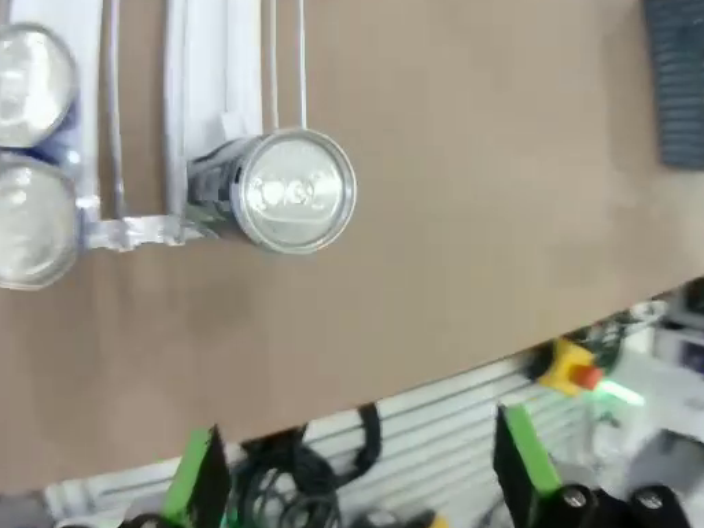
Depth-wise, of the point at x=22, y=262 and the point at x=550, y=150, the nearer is the point at x=22, y=262.
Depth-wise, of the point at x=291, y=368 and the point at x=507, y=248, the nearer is the point at x=291, y=368.
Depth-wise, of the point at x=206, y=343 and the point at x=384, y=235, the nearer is the point at x=206, y=343.
